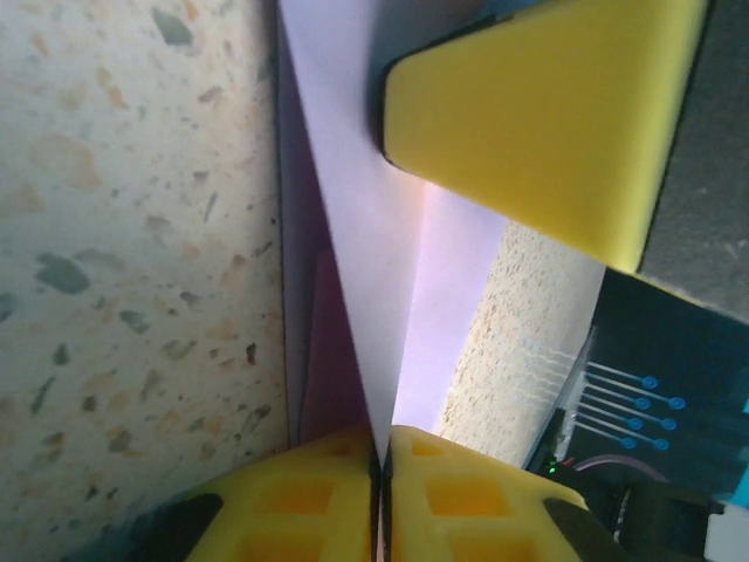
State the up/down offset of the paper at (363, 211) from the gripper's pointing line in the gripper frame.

4.9 centimeters up

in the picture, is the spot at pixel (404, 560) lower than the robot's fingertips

yes

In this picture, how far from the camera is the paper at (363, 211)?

7.6 centimeters

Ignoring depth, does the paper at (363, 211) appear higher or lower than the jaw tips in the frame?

higher

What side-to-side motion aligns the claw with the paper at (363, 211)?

0.3 centimeters to the left

